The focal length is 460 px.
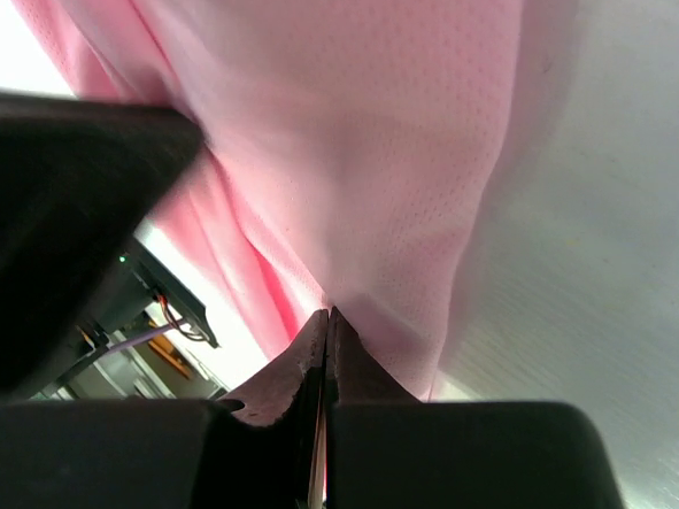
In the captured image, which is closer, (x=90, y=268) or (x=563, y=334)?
(x=563, y=334)

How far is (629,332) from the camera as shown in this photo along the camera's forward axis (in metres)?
0.067

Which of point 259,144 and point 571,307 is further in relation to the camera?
point 259,144

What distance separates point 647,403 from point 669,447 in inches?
0.43

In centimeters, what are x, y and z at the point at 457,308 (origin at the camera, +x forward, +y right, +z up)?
(9.7, 2.5, -1.2)

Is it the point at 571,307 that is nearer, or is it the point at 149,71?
the point at 571,307

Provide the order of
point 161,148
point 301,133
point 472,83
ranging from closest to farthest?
point 472,83, point 301,133, point 161,148

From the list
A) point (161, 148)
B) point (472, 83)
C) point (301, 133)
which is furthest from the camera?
point (161, 148)

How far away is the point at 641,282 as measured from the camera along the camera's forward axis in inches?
2.35

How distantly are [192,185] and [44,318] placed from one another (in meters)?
0.066

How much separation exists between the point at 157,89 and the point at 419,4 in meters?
0.092

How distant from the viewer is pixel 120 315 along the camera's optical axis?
0.402 m

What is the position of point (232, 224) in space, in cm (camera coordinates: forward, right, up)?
(16.0, -3.7, 1.0)

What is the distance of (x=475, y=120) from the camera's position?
0.066 metres

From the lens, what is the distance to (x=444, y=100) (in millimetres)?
68

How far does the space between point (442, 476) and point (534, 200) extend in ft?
0.153

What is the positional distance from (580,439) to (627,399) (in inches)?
2.23

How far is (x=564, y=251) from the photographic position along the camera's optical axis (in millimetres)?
66

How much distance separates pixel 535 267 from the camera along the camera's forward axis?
0.072m

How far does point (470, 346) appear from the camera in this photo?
0.334 feet

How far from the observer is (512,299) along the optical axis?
3.21 inches

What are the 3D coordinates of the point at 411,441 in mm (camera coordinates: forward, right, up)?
(32, 5, -13)

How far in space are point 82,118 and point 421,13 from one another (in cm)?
8.5
